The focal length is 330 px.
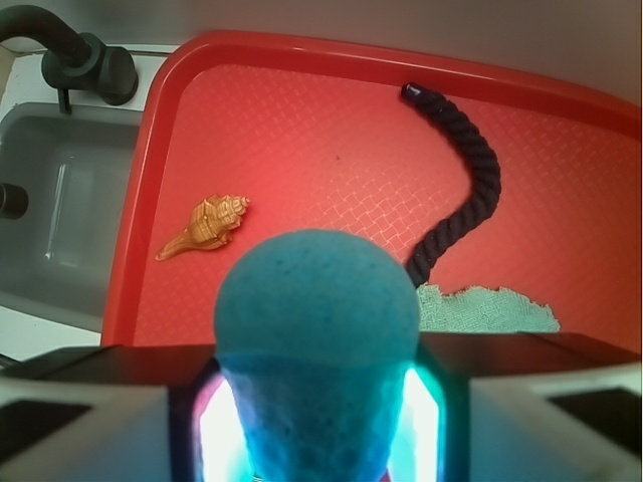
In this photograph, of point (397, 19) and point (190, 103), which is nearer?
point (397, 19)

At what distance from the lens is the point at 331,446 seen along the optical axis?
65 millimetres

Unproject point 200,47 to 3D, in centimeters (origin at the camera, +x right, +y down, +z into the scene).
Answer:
(-7.8, -14.7, 23.8)

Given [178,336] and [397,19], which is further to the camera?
[178,336]

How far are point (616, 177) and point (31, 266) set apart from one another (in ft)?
1.58

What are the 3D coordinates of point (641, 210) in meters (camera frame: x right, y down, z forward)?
(0.254, -0.027, 0.222)

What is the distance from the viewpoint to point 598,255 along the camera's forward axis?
224 mm

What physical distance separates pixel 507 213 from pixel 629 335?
134 mm

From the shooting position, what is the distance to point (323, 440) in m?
0.07

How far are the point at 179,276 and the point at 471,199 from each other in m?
0.22

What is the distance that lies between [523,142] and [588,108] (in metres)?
0.06

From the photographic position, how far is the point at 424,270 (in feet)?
0.73

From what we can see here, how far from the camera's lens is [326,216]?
0.24 m

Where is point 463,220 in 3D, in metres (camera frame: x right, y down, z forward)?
(0.107, -0.017, 0.221)

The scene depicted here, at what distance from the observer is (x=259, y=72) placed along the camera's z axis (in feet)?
0.81

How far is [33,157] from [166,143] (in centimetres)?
14.2

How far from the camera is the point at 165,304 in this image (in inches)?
9.79

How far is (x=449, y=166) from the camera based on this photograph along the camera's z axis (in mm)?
234

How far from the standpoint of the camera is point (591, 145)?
22.6 centimetres
